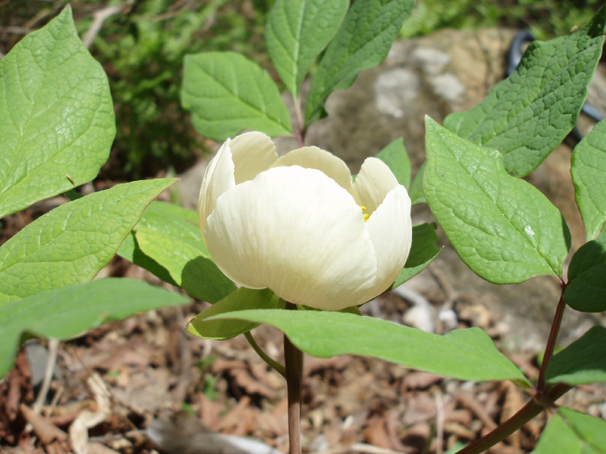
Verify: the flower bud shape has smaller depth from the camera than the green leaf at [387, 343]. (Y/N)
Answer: N
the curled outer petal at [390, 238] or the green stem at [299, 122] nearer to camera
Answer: curled outer petal
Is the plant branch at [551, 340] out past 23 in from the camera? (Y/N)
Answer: N
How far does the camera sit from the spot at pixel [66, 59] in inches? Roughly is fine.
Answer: 12
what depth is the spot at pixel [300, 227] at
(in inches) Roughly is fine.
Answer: 10
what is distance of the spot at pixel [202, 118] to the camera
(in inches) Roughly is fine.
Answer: 16
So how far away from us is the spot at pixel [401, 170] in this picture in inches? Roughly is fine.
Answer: 14
